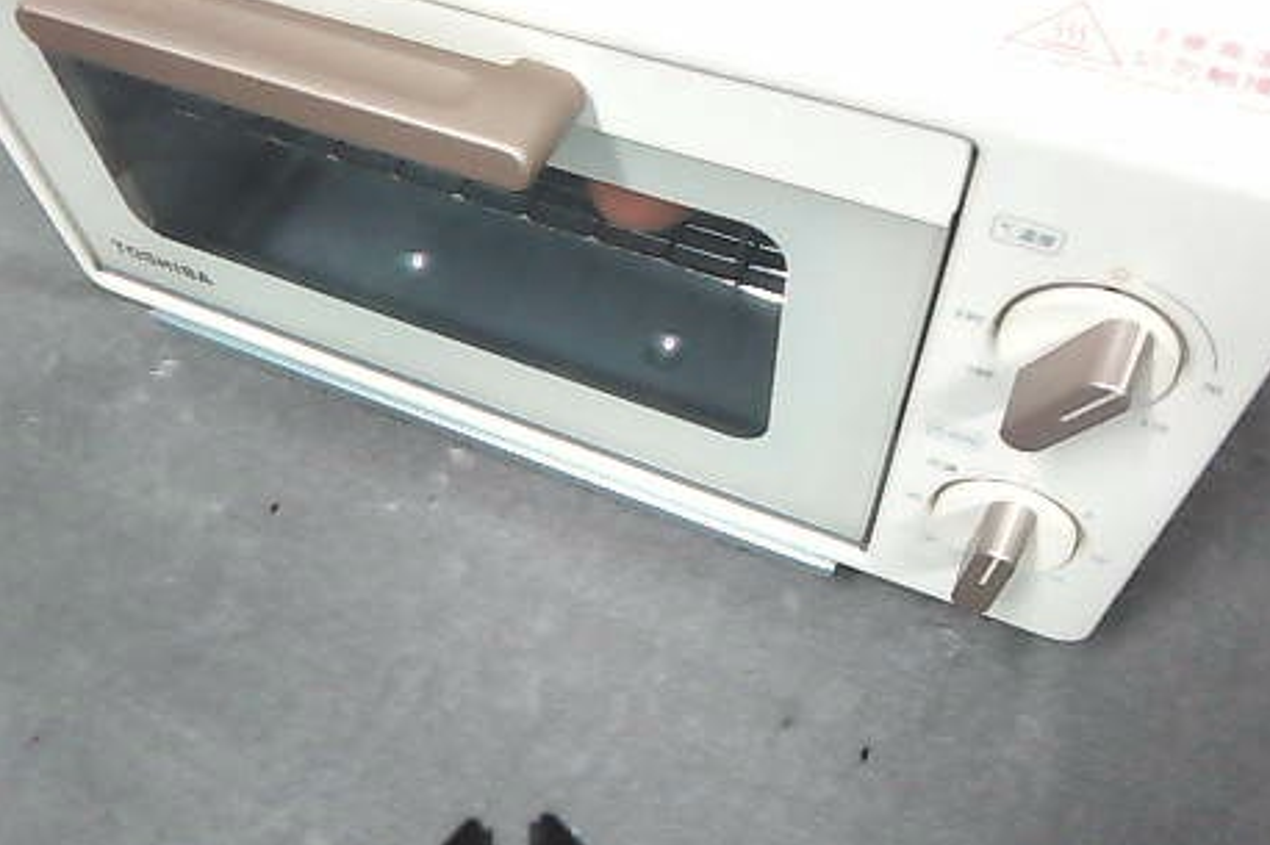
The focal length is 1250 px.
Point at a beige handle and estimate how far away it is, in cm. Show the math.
Location: (472, 117)
Opposite edges: (283, 120), (311, 15)
Apparent span = sqrt((311 - 283)**2 + (120 - 15)**2) = 109 px
Real span ~ 2.4 cm
Depth = focal length * real span / apparent span = 1250 * 2.4 / 109 = 27.5 cm
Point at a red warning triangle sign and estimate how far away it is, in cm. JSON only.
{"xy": [1071, 31], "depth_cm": 22.9}
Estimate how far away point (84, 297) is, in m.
0.504
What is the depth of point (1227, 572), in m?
0.390
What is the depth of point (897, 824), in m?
0.367
